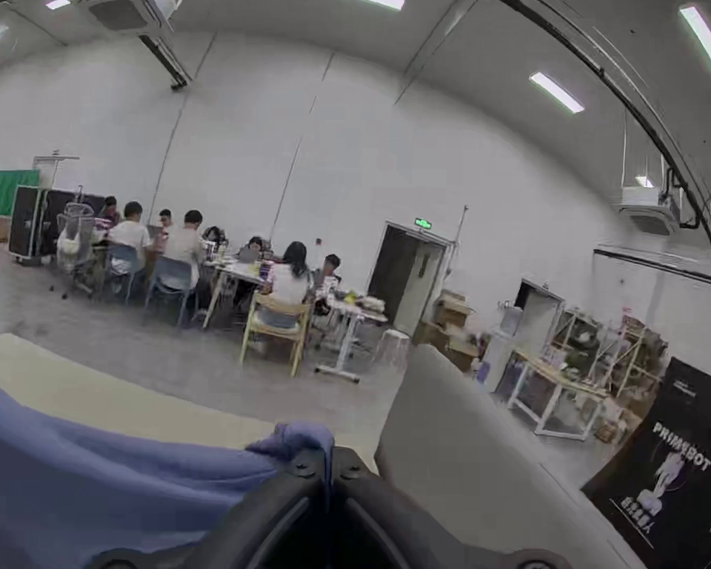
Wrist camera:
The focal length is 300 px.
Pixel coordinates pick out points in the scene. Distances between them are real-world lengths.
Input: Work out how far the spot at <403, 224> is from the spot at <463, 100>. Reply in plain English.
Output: It comes to 3.51 m.
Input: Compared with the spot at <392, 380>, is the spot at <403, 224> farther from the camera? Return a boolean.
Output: true
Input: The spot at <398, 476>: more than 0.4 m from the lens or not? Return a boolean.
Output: true
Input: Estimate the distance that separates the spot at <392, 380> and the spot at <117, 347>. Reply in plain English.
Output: Approximately 3.06 m.
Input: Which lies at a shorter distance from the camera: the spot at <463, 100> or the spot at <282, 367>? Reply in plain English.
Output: The closer one is the spot at <282, 367>.
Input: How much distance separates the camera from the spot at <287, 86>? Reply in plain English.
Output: 5.37 m, roughly.
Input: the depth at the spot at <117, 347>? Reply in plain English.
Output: It's about 2.05 m away.
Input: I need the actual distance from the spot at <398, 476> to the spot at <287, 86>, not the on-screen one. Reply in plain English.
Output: Close to 6.74 m.
